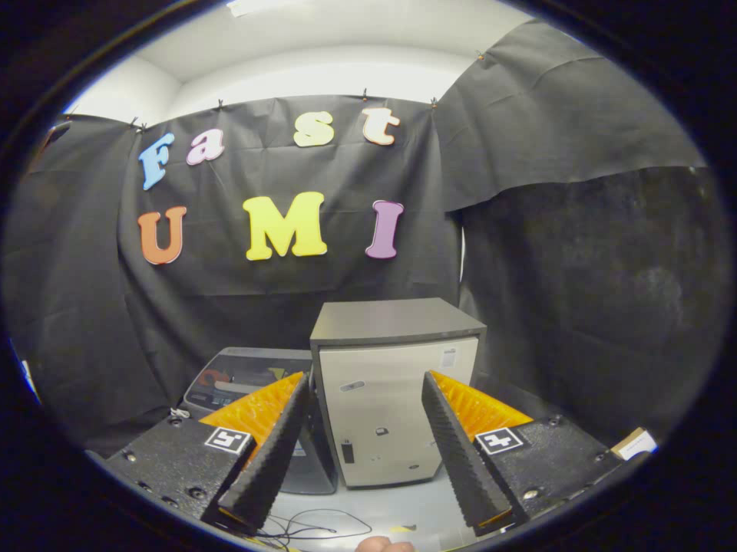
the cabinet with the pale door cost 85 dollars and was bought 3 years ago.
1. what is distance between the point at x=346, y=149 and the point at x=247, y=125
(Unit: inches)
23 in
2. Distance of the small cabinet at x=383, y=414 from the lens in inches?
20 in
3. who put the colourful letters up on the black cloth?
i can't tell from the photo who put them up.
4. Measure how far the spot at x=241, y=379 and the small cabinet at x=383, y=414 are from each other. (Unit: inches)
19 in
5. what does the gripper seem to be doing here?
it seems to be lining up with the closed cabinet, maybe to open its door.
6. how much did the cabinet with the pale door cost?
it cost 85 dollars.
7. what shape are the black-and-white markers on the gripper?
square
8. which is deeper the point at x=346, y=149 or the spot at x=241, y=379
the point at x=346, y=149
